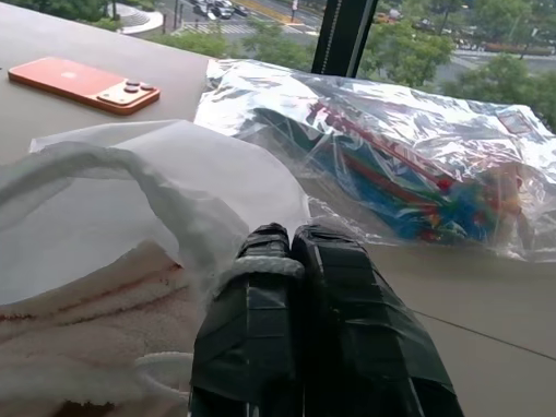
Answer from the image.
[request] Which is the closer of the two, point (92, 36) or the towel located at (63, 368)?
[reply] towel located at (63, 368)
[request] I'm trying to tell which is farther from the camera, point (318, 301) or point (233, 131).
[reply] point (233, 131)
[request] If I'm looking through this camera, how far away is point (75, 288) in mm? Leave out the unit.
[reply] 142
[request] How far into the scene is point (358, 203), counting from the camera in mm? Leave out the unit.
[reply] 345
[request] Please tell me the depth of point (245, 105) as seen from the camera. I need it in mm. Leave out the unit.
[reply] 397
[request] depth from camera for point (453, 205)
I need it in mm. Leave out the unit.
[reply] 337
